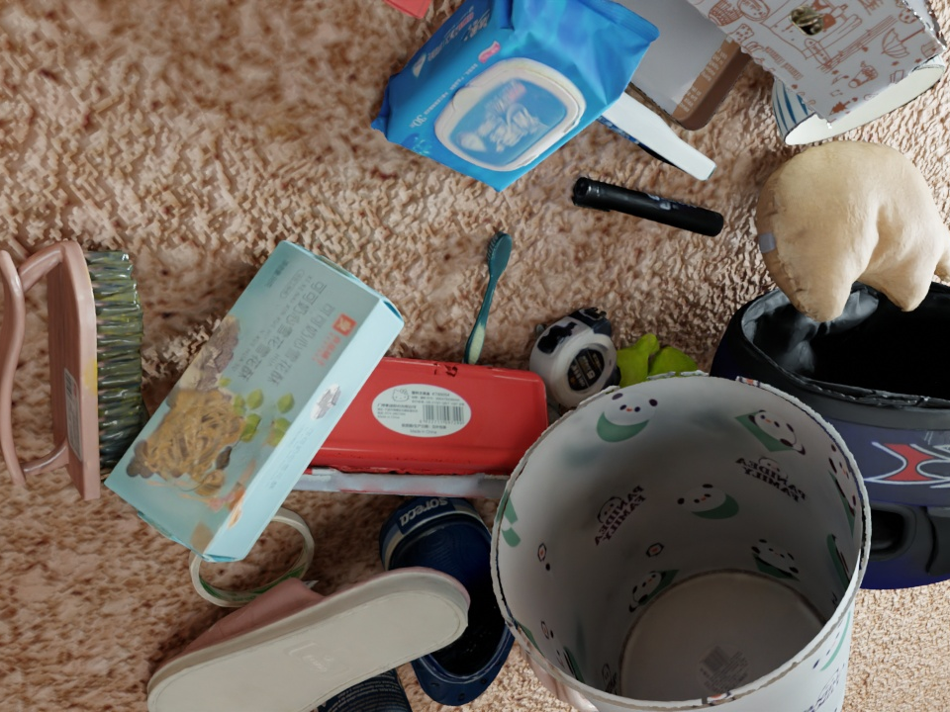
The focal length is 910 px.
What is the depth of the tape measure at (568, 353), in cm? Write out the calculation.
Edges: (529, 369), (610, 324)
Physical size across the line of sight ≈ 7.0 cm
Size in pixels = √((610 - 529)² + (369 - 324)²) = 93 px
Depth = focal length × physical size / size in pixels = 910 × 7.0 / 93 = 68.5 cm
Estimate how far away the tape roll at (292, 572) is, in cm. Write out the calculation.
Edges: (197, 593), (311, 532)
Physical size across the line of sight ≈ 9.3 cm
Size in pixels = √((311 - 197)² + (593 - 532)²) = 129 px
Depth = focal length × physical size / size in pixels = 910 × 9.3 / 129 = 65.6 cm
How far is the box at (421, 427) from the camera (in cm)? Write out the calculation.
Edges: (294, 488), (542, 382)
Physical size across the line of sight ≈ 18.8 cm
Size in pixels = √((542 - 294)² + (488 - 382)²) = 270 px
Depth = focal length × physical size / size in pixels = 910 × 18.8 / 270 = 63.4 cm
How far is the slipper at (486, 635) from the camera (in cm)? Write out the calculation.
Edges: (417, 496), (477, 697)
Physical size across the line of sight ≈ 17.0 cm
Size in pixels = √((477 - 417)² + (697 - 496)²) = 210 px
Depth = focal length × physical size / size in pixels = 910 × 17.0 / 210 = 73.7 cm
